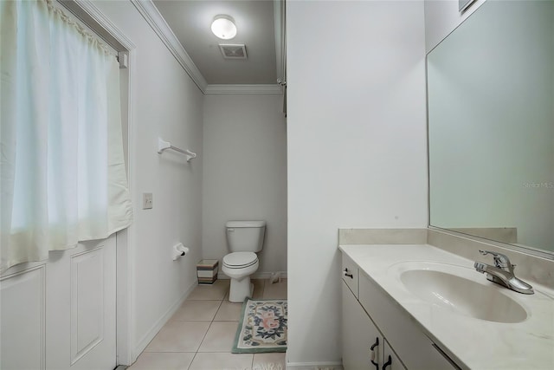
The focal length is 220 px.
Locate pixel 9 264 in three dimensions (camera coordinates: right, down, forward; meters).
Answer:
(-0.93, 0.28, 0.77)

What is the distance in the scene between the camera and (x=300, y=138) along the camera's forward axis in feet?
4.25

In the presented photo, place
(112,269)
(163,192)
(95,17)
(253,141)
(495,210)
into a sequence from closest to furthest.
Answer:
(495,210) < (95,17) < (112,269) < (163,192) < (253,141)

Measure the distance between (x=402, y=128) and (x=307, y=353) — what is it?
142cm

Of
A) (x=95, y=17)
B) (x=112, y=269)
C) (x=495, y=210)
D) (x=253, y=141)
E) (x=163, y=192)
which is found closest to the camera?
(x=495, y=210)

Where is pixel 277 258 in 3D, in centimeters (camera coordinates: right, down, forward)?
(1, 91, 274)

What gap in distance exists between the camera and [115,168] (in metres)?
1.25

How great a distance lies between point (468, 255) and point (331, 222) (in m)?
0.63

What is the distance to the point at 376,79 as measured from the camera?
51.8 inches

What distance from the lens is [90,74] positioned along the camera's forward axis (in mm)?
1127

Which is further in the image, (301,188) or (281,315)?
(281,315)

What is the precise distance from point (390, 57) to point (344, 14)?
0.37m

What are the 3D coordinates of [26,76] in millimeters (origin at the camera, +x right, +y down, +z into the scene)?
(-939, -405, 830)

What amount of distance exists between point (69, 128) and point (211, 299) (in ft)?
6.08

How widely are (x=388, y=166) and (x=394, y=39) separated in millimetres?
760

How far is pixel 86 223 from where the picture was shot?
3.59 ft

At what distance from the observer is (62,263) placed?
40.3 inches

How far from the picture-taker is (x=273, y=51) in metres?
2.11

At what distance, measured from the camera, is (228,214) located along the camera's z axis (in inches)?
109

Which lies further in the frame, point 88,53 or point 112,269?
point 112,269

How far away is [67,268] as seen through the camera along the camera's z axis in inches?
41.1

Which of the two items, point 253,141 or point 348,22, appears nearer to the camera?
point 348,22

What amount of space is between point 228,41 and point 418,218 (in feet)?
6.72
